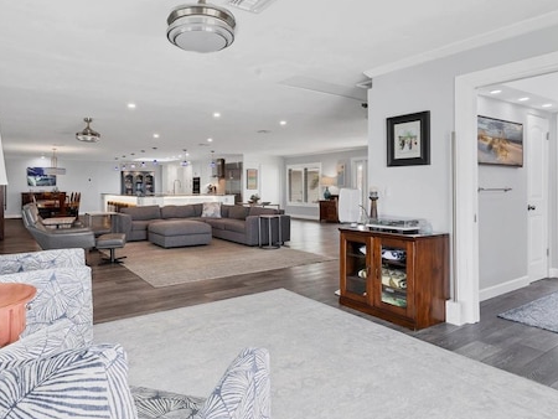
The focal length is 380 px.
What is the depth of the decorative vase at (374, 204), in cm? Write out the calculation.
Endpoints: (373, 190), (373, 219)
Physical size ≈ 28.7 cm
Size in pixels = 219 - 190 = 29 px
Depth = focal length × physical size / size in pixels = 380 × 28.7 / 29 = 376.1 cm
